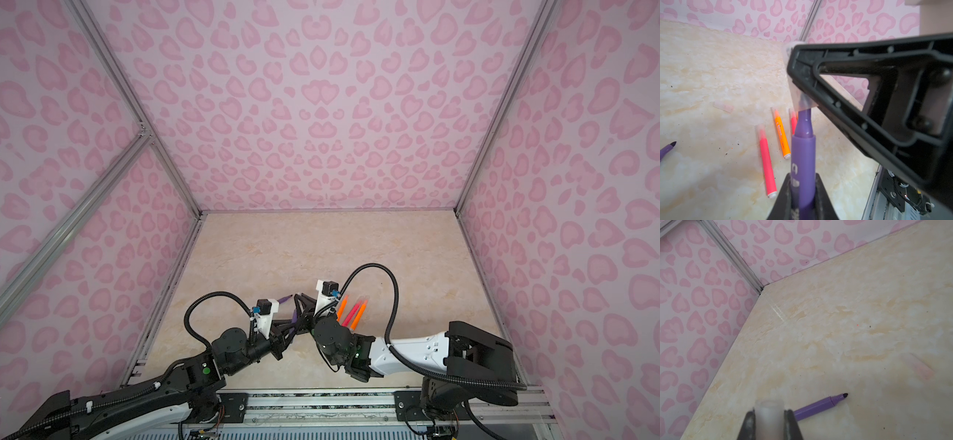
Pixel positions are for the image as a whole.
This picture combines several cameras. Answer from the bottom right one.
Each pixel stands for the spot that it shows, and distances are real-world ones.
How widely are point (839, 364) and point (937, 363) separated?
13.1 cm

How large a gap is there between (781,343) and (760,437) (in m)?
0.402

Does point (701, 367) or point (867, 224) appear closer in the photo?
point (867, 224)

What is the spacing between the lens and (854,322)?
39.7cm

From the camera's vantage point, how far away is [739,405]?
0.414 m

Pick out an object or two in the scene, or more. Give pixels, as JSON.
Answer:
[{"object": "clear cap", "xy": [769, 425]}]

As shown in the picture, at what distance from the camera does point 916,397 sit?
272 millimetres

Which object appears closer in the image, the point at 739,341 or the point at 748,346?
the point at 748,346

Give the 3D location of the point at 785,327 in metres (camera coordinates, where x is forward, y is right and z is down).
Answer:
(0.505, -0.061, -0.006)

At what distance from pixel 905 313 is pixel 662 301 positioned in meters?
0.637

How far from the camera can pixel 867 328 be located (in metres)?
0.372

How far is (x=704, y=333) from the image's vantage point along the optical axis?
1.999 feet

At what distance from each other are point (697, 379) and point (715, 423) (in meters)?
0.232

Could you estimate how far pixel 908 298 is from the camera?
0.369 m

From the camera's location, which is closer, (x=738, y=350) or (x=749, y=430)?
(x=749, y=430)

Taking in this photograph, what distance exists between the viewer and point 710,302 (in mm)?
640

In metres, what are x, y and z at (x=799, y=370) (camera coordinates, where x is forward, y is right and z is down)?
(0.389, -0.018, 0.077)

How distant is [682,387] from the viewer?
21.18 inches
